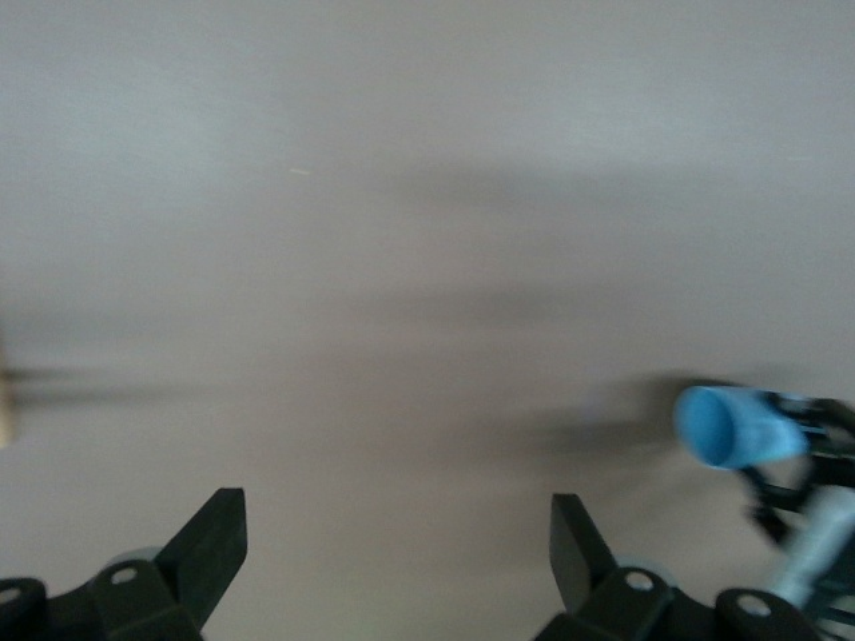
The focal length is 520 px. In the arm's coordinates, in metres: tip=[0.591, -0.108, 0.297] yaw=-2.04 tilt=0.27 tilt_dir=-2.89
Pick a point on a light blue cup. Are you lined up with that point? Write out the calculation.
Light blue cup: at (726, 426)
Going straight down, the gripper lands at: (357, 302)
Error right in the picture ≈ 0.336 m
Error up in the picture ≈ -0.127 m
Picture right, in the arm's axes = (cos(yaw), sin(yaw)) = (cos(-2.04), sin(-2.04)) = (-0.452, -0.892)
Picture up, in the arm's axes = (-sin(yaw), cos(yaw)) = (0.892, -0.452)
Move = error right × picture right + error up × picture up = 0.336 × (-0.452, -0.892) + (-0.127) × (0.892, -0.452) = (-0.265, -0.242) m
Target = tip + move = (0.591, -0.108) + (-0.265, -0.242) = (0.326, -0.350) m
Distance to move = √((-0.265)² + (-0.242)²) = 0.359 m
Lined up (within 0.02 m)? 0.359 ≥ 0.02, so no
